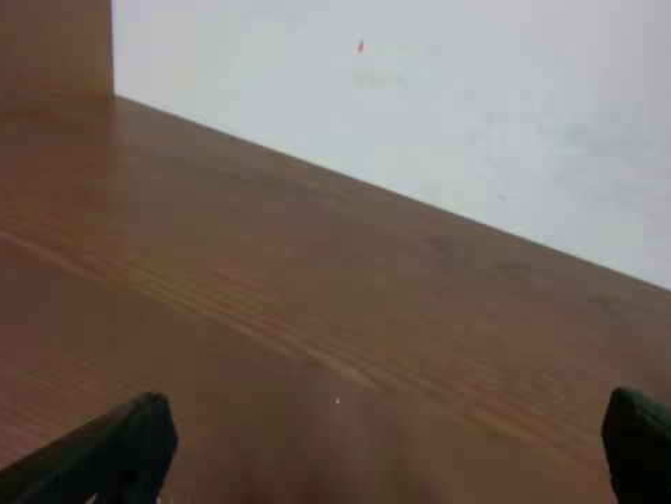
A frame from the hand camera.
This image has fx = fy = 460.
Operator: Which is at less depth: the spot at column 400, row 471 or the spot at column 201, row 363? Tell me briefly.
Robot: The spot at column 400, row 471 is in front.
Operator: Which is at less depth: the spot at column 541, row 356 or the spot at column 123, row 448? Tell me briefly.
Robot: The spot at column 123, row 448 is in front.
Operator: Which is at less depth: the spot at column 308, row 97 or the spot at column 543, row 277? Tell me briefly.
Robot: The spot at column 543, row 277 is in front.
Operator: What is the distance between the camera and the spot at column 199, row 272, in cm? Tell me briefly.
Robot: I'd say 39.7 cm.
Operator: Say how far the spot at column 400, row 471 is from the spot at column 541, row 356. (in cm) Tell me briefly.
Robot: Estimated: 19.1 cm.
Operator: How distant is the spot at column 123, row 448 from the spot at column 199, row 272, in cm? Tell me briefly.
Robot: About 32.4 cm.
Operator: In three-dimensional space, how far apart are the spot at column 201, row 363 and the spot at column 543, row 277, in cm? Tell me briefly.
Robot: The distance is about 38.8 cm.
